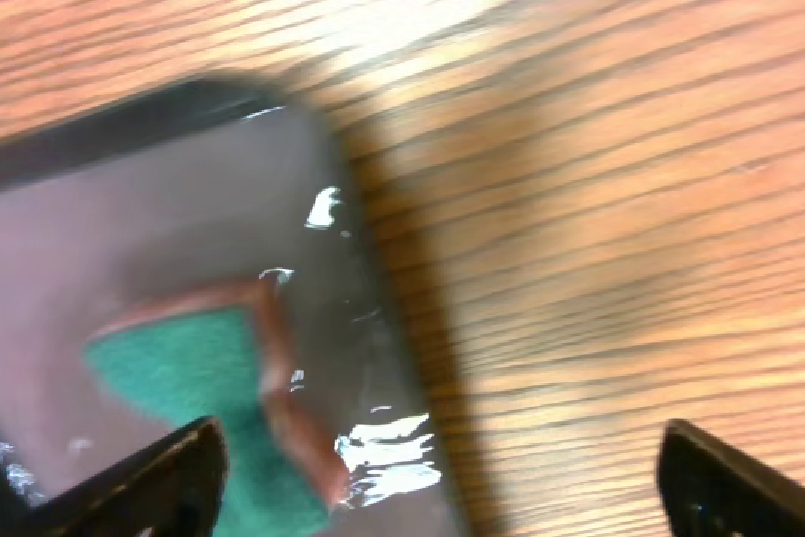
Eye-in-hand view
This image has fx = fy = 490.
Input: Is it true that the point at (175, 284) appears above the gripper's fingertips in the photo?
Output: yes
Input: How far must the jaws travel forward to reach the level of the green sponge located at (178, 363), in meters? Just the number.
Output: 0.049
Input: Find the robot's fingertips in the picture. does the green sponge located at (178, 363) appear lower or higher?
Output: higher
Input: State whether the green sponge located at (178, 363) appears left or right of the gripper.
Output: left
